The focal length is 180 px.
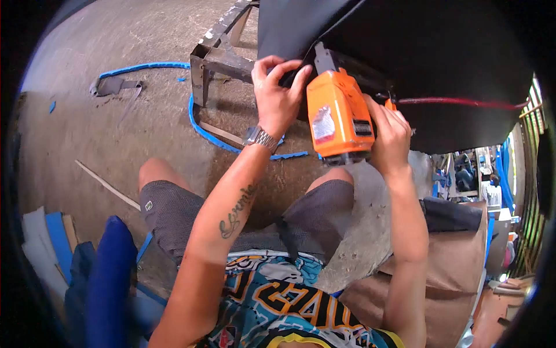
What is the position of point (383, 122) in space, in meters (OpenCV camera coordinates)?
(0.128, -0.063, 0.189)

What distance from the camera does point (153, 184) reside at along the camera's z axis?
0.334 metres

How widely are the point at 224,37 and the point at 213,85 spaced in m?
0.363

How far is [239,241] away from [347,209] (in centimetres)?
32.3

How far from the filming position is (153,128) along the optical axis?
59.5 cm

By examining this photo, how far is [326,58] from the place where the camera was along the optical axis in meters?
0.186

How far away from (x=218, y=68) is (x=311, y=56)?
0.335 meters

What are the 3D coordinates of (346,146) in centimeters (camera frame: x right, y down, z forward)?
(6.4, -2.6, 16.3)

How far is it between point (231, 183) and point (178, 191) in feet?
0.601

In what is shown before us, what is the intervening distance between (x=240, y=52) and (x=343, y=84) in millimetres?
895

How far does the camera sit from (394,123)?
19.6 centimetres

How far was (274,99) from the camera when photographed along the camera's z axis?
242 mm

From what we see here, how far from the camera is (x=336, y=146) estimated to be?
0.172 meters

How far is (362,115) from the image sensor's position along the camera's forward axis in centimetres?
16.8

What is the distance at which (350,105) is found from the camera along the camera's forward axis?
0.163 m

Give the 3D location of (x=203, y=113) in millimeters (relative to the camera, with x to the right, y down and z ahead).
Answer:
(-338, -261, 699)

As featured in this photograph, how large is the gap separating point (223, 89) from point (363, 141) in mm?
777

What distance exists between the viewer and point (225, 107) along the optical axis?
2.444ft
